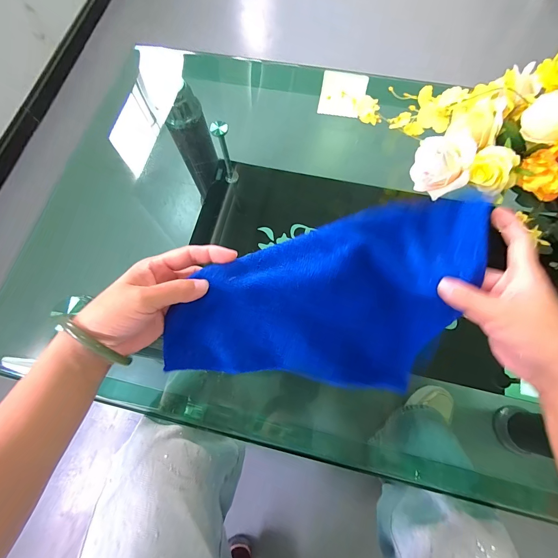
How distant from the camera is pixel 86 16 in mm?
1382

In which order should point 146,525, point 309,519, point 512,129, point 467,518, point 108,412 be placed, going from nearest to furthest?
point 146,525, point 467,518, point 512,129, point 309,519, point 108,412

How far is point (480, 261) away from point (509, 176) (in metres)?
0.191

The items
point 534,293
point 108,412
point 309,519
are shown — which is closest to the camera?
point 534,293

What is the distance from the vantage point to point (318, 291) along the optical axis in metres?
0.298

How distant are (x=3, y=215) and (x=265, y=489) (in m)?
1.410

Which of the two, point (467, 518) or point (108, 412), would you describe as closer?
point (467, 518)

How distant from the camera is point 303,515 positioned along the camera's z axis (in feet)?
2.479

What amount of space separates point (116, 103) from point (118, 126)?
0.369 meters

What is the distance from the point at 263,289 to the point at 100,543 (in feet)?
1.052

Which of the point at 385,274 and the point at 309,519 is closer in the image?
the point at 385,274

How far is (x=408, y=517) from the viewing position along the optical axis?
1.412 feet

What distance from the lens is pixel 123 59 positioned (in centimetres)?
160.5

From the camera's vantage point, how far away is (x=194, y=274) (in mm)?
279

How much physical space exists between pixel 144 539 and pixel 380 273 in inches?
14.48

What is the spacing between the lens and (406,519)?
1.406 feet

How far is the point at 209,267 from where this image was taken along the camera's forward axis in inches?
11.06

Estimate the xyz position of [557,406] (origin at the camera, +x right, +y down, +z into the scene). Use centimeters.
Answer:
(20.6, 9.5, 22.5)

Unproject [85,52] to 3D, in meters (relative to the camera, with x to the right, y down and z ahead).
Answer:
(-0.889, -1.041, 1.396)

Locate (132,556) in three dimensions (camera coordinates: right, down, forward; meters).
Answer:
(-0.149, 0.282, 0.310)

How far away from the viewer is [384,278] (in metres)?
0.306

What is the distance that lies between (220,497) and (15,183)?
1.453 meters

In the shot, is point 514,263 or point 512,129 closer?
point 514,263
